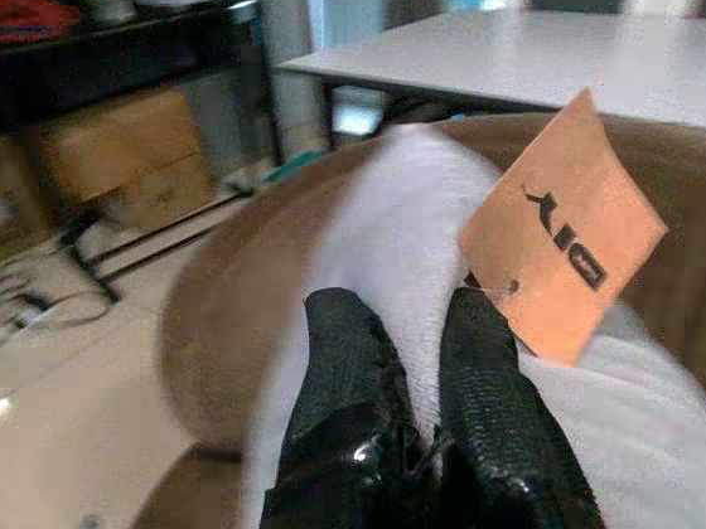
please estimate depth for the orange paper tag at <564, 229>
(in centimetres) Answer in JSON.
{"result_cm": 13.7}
The spot at pixel <238, 222> vs the spot at pixel <400, 299>, which is nearer the lens? Answer in JSON.
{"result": "spot at pixel <400, 299>"}
Calculate the distance from the spot at pixel <175, 292> to the orange paper tag at <564, 229>. (in centimetres) Answer in JSON.
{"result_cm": 52.3}
How far is the spot at pixel <214, 329> from me, looking through this camera, in centimetres? Answer in JSON.
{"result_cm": 56.4}
